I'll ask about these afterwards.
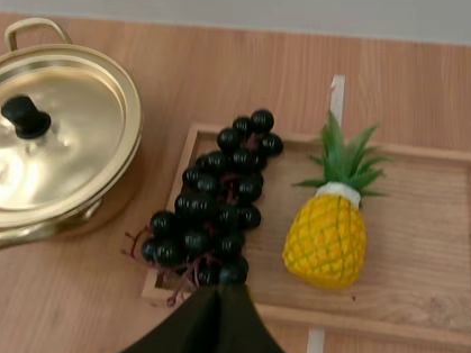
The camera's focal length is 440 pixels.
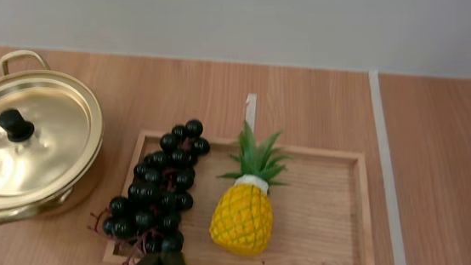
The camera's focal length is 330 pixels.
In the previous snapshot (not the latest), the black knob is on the left.
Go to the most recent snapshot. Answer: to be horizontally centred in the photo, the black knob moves right.
